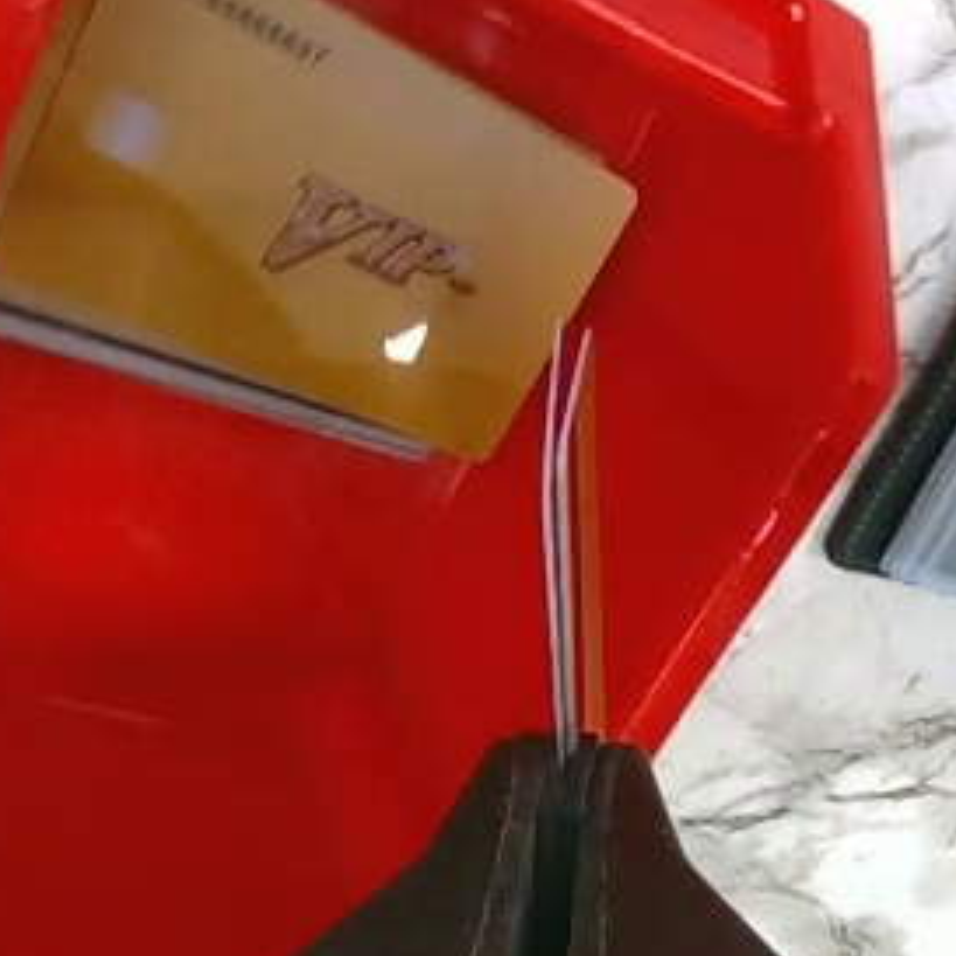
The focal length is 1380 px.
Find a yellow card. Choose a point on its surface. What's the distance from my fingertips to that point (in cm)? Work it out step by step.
Where the fingertips would meet: pixel (572, 772), depth ≈ 14.9 cm
Yellow card: pixel (253, 194), depth ≈ 19.8 cm
Ahead = object depth - fingertip depth = 19.8 - 14.9 = 4.9 cm
Right of the fingertips ≈ -4.9 cm
Down from the fingertips ≈ -7.7 cm
Distance = sqrt(ahead^2 + right^2 + down^2) = sqrt(4.9^2 + (-4.9)^2 + (-7.7)^2) = 10.4 cm
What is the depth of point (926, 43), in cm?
24.8
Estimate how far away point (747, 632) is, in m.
0.310
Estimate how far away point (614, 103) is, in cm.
22.0
